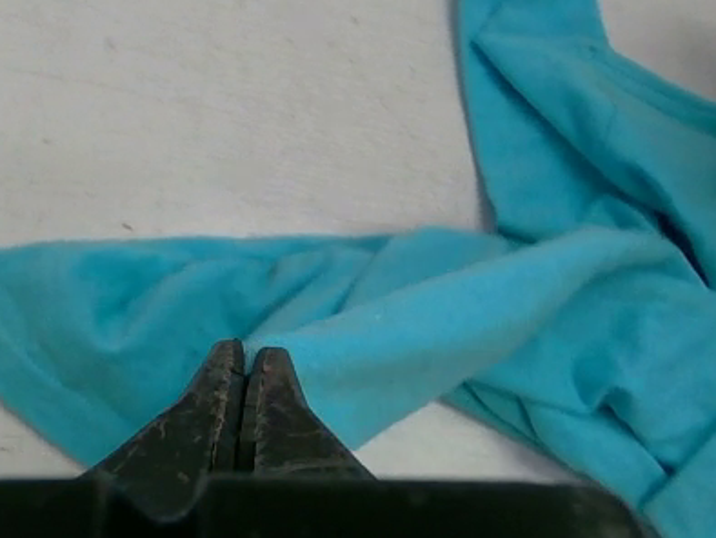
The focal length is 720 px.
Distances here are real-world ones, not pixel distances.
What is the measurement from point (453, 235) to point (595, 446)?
9.9cm

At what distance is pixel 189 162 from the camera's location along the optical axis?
291 millimetres

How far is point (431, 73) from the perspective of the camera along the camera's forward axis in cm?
34.2

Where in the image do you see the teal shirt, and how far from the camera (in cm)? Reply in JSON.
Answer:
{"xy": [587, 297], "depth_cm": 29.0}

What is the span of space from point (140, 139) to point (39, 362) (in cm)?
10.0

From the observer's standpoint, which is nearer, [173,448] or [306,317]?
[173,448]

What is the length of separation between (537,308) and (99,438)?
16.0 cm

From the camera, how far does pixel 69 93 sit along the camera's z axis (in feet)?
0.926

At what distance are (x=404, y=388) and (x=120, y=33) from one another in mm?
192

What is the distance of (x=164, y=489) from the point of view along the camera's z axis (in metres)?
0.074

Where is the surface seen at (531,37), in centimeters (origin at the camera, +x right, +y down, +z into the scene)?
(8.2, -11.0, 35.1)

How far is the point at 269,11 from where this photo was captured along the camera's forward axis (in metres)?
0.323

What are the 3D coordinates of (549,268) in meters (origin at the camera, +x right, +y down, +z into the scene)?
(0.066, 0.000, 0.258)

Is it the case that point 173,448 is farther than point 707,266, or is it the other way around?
point 707,266

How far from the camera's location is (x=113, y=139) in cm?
28.3

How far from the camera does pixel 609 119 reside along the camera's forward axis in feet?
1.083

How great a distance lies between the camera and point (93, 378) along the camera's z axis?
24.4 cm

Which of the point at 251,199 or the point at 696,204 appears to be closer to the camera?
the point at 251,199
